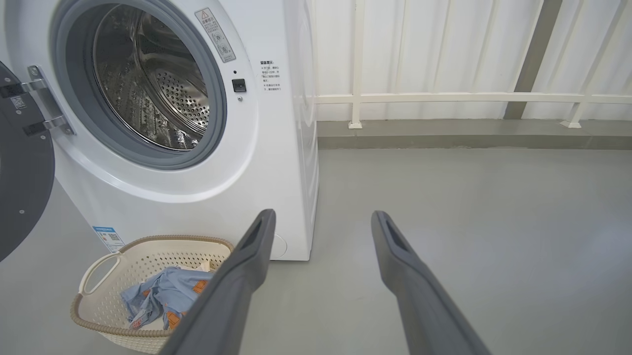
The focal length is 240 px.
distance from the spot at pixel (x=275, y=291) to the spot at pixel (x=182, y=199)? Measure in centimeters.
29.9
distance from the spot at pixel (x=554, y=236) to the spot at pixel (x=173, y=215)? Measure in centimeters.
100.9
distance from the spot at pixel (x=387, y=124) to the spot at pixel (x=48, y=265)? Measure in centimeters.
144.6
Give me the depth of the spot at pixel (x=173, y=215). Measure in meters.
0.561
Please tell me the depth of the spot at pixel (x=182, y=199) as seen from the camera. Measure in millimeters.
542
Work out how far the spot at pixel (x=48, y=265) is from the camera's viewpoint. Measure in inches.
26.3
